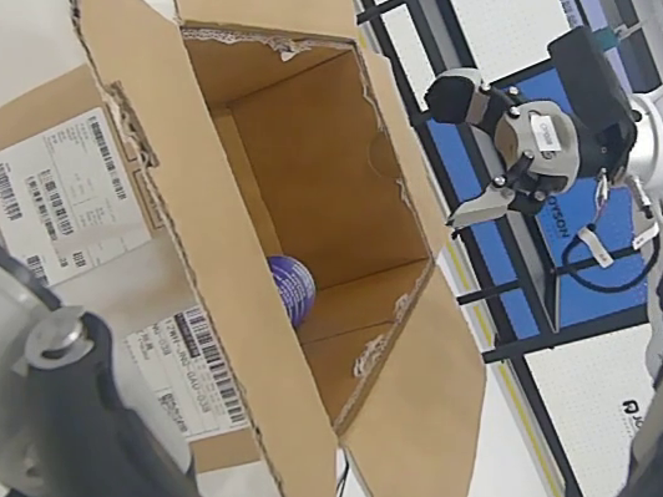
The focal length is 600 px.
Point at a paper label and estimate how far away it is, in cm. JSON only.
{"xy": [177, 355], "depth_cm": 31.5}
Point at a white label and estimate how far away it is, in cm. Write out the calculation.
Location: (61, 196)
Edges: (35, 136), (93, 265)
Span in pixels = √((93 - 35)² + (265 - 136)²) = 141 px
Real span ≈ 7.6 cm
Depth = focal length · real span / span in pixels = 600 · 7.6 / 141 = 32.3 cm
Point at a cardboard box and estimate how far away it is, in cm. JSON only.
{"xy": [256, 127], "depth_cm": 61.9}
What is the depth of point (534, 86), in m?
3.22
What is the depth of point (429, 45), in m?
1.10
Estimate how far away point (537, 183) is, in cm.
47.2
